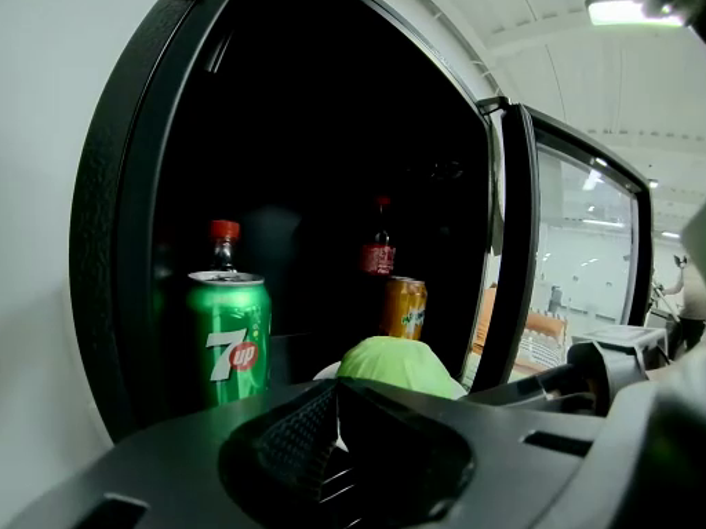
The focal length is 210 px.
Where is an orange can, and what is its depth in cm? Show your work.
Pixel: (406, 307)
Endpoints: (383, 304), (424, 311)
Size in the image = sqrt((424 - 383)**2 + (311 - 304)**2) = 42 px
True size ~ 5.6 cm
Depth = focal length * true size / size in the image = 210 * 5.6 / 42 = 28.0 cm
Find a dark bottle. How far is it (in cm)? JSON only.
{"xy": [378, 250], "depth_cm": 30.7}
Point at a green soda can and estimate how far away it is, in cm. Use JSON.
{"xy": [229, 338], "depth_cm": 11.4}
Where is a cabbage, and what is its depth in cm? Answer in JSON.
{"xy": [399, 365], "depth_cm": 13.9}
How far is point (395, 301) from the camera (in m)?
0.266
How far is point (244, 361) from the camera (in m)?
0.121
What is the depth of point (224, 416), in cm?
6.3
